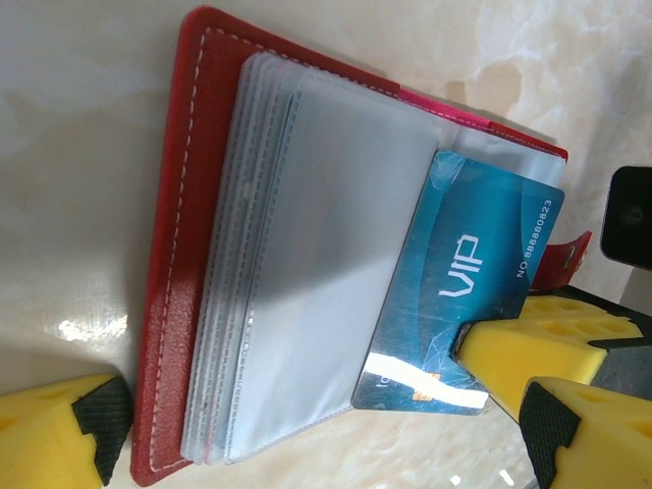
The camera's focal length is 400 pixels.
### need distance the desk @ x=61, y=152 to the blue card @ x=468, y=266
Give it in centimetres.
11.0 cm

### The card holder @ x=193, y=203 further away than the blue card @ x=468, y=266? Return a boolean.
false

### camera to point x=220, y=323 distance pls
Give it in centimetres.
8.9 cm

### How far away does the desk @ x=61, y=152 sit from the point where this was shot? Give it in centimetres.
7.1 cm

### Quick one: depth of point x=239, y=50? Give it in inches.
3.1 in

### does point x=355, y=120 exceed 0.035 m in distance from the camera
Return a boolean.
true

